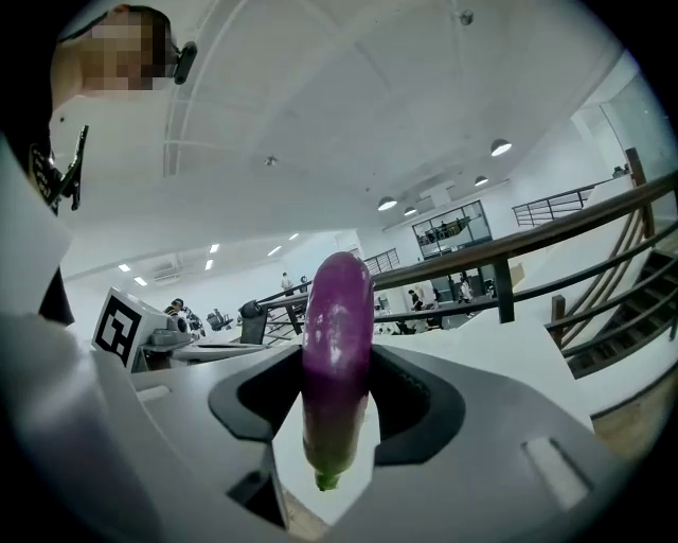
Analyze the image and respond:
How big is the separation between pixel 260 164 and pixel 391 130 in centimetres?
291.2

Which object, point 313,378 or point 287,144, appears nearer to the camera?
point 313,378

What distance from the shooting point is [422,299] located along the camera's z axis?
27.031 ft

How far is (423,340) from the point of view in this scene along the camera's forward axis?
0.529m

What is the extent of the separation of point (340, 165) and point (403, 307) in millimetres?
7678

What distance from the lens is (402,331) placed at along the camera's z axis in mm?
5667

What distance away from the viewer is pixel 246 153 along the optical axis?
2224 mm

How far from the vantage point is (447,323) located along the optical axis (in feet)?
16.399

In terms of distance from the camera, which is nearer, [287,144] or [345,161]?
[287,144]

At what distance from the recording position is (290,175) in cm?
326.2

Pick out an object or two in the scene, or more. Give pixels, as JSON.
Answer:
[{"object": "eggplant", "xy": [337, 351]}]

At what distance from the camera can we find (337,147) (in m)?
2.953

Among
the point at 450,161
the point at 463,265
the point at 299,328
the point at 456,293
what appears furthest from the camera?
the point at 456,293

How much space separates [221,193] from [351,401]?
11.688 feet

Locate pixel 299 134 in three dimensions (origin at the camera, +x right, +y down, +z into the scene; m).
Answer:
(-0.703, -2.421, 2.318)

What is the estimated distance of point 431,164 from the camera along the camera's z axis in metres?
4.276

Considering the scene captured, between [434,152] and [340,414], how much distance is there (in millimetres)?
5808

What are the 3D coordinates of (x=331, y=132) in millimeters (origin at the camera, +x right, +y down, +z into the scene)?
(-146, -2632, 2509)
